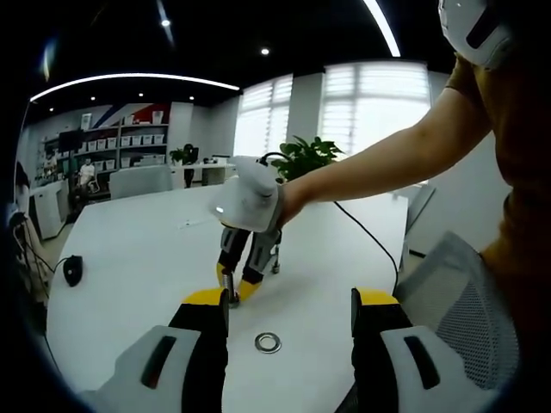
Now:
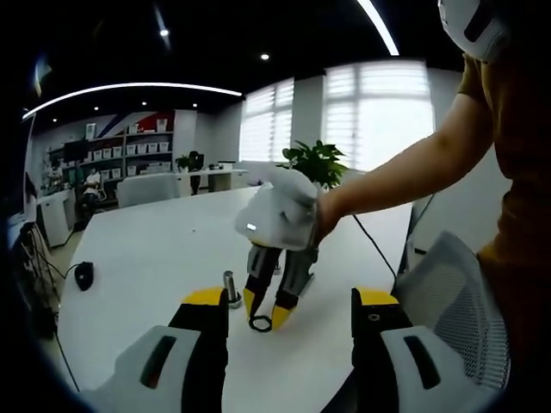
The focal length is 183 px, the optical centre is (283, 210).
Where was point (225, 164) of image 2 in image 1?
[220, 158]
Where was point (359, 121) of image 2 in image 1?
[356, 120]
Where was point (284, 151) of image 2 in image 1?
[282, 146]
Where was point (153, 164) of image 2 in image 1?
[147, 157]
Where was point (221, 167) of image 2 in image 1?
[216, 161]
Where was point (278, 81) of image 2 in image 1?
[277, 77]
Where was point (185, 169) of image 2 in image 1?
[179, 162]
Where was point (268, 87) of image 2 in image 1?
[266, 82]
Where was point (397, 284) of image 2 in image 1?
[398, 281]
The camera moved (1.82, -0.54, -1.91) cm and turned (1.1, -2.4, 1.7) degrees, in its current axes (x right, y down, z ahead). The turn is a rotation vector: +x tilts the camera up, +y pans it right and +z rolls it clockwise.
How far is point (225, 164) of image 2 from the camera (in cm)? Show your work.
Match in image 1: (220, 158)
Lens distortion: small
With the camera's turn undone = (220, 158) rotated by (-1.1, 2.4, -1.7) degrees = (227, 164)
Parallax in x = 227 - 225 = 2 px, too small to triangulate
Depth ≈ 334.0 cm
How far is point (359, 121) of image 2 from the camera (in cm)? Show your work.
Match in image 1: (356, 120)
Lens distortion: too large to triangulate
Depth ≈ 220.4 cm
